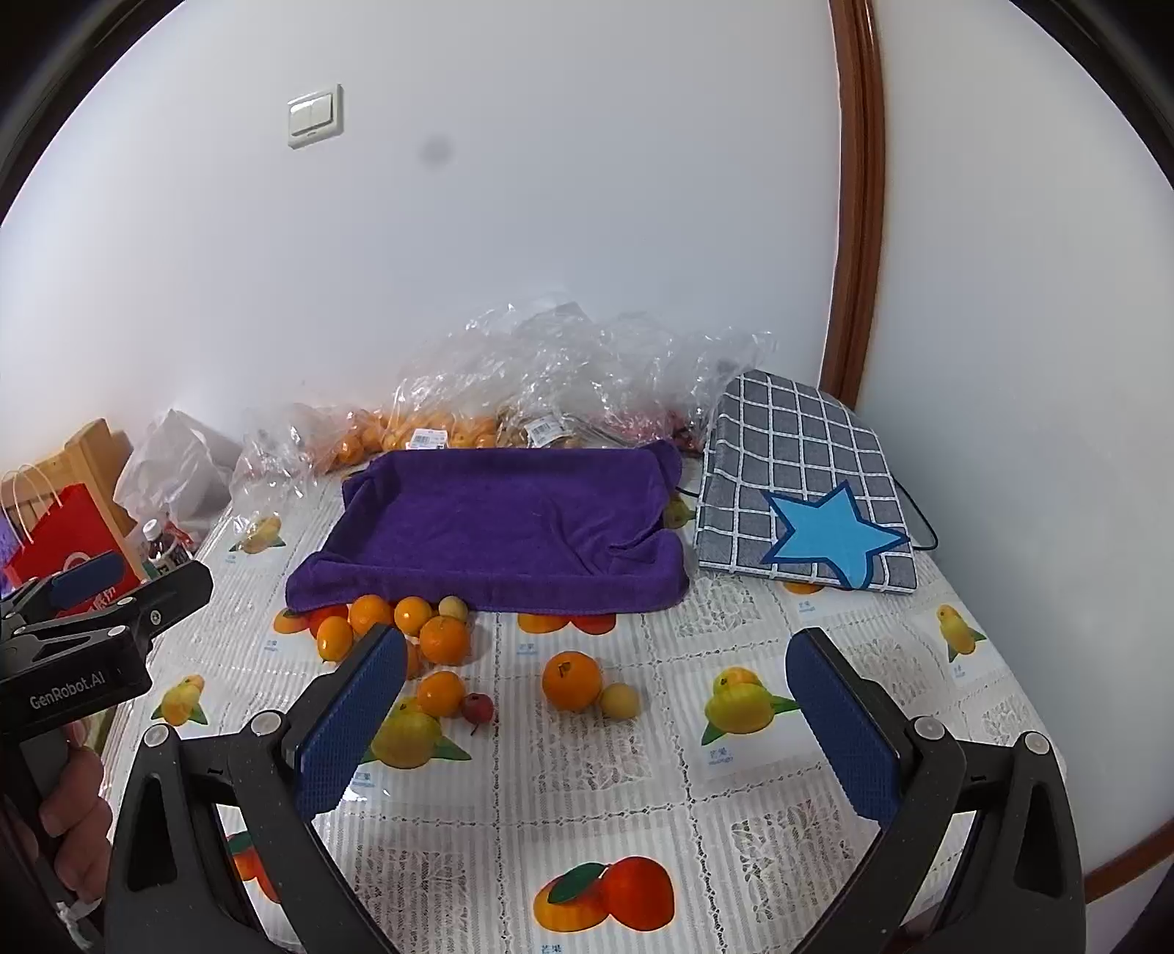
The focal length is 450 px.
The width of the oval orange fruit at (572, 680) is 4 centimetres.
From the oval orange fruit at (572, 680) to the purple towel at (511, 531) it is 20 centimetres.
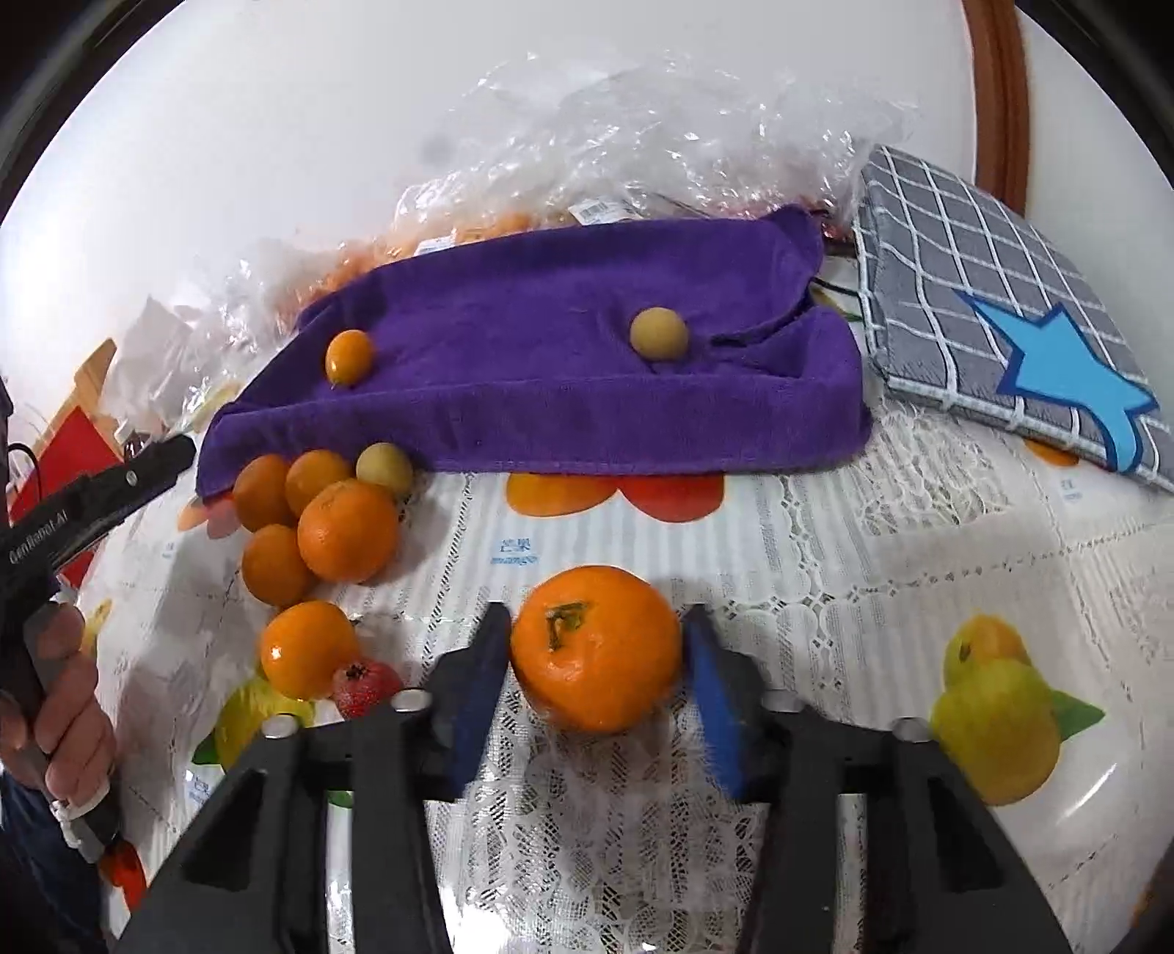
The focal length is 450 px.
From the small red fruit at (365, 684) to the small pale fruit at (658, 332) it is 18 centimetres.
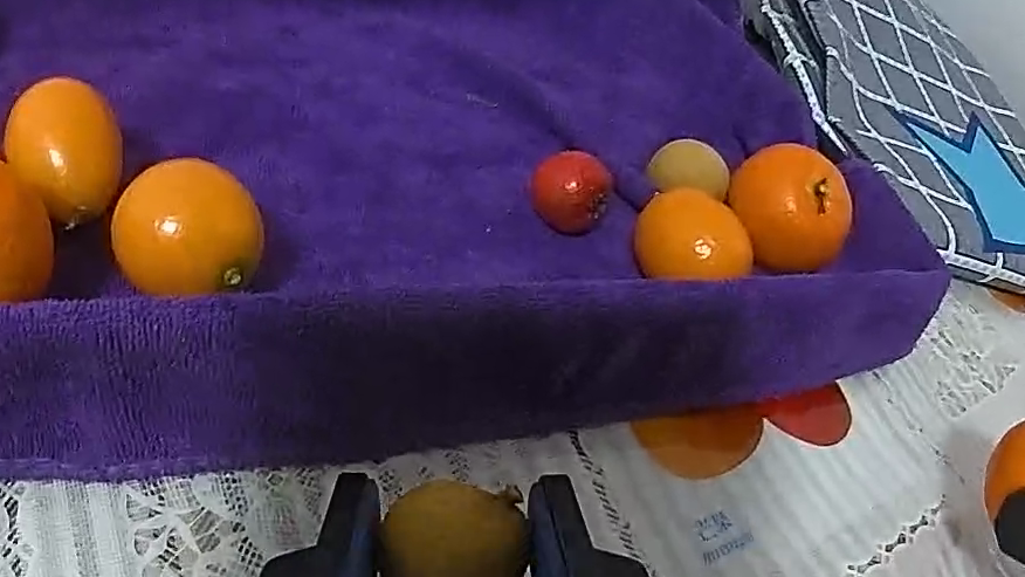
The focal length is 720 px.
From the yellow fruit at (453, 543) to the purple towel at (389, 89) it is 18 centimetres.
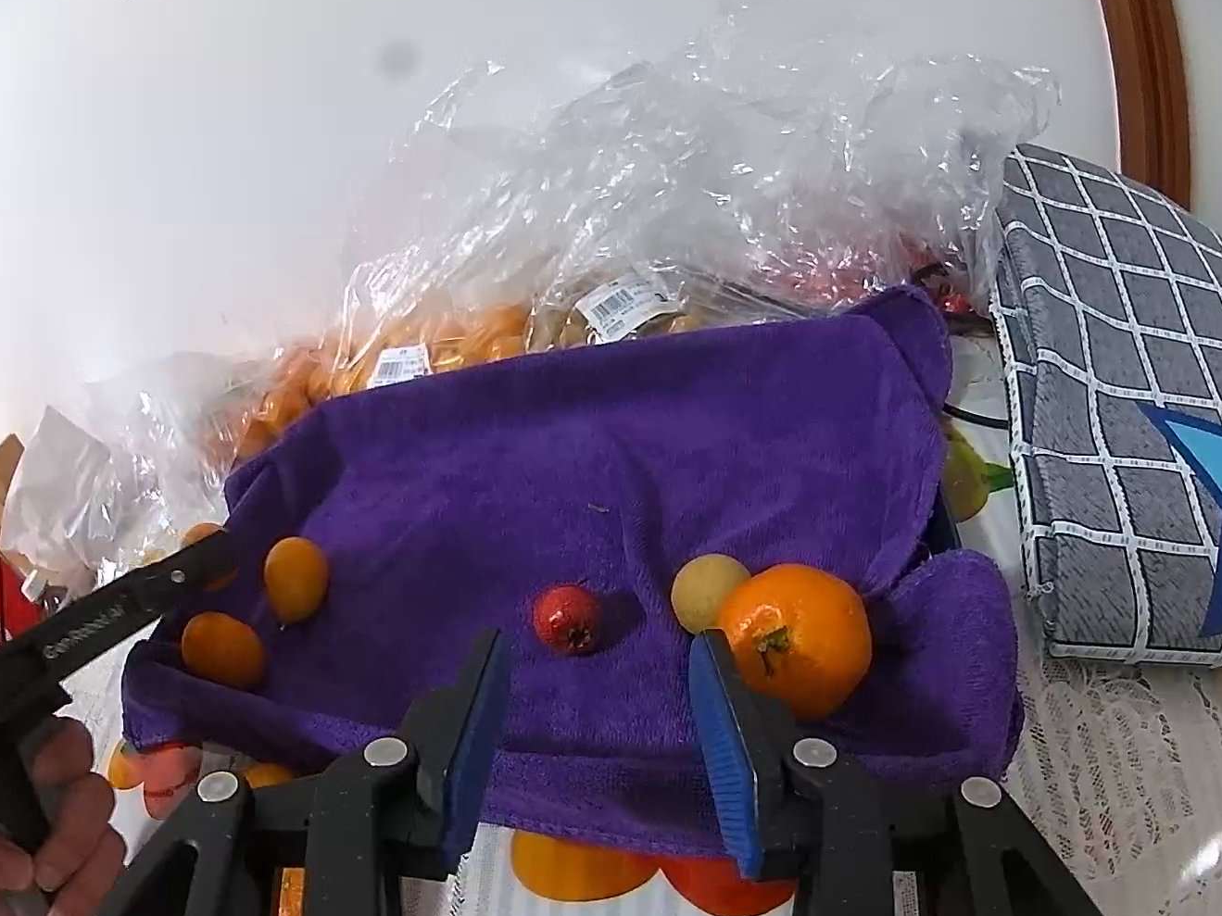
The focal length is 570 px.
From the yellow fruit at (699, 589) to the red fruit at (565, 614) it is 4 centimetres.
